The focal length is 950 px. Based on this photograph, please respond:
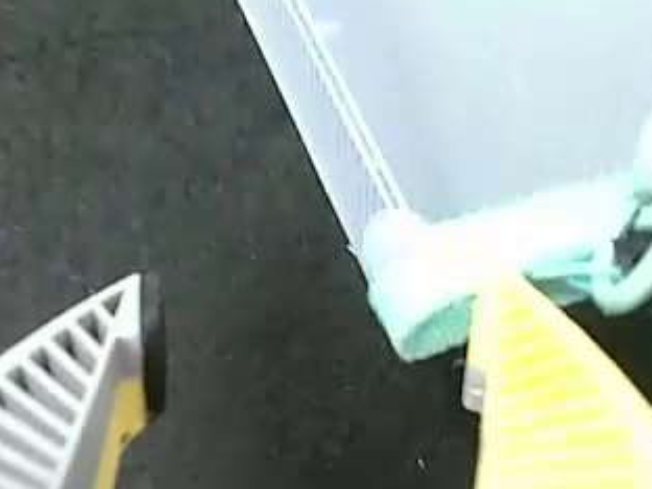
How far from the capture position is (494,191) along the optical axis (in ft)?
0.604

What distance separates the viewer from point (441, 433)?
17.1cm

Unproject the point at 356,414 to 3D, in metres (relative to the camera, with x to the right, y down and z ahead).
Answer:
(0.005, 0.029, 0.170)

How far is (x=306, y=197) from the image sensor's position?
180 mm

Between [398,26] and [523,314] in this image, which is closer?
[523,314]

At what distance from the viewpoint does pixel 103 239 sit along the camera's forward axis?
0.174 m

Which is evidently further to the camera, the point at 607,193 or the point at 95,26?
the point at 95,26

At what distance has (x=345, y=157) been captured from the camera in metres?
0.176

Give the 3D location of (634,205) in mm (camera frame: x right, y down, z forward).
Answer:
(38, -5, 124)

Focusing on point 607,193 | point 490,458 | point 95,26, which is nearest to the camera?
point 490,458

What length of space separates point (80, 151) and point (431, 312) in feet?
0.270

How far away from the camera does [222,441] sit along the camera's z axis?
16.7 cm

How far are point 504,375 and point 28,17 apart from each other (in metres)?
0.128

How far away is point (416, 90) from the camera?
18.9 centimetres

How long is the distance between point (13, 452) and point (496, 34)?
5.31 inches

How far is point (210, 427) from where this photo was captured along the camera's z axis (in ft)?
0.548

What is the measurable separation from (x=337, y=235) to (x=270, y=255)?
1.3cm

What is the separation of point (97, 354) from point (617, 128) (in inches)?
4.82

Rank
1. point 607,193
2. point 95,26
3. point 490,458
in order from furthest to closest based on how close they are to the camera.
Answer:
1. point 95,26
2. point 607,193
3. point 490,458

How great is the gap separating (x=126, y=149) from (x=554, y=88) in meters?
0.084

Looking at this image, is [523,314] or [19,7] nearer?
[523,314]

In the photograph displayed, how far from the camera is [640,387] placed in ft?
0.577

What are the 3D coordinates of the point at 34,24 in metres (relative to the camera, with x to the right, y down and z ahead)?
(-0.059, -0.045, 0.186)
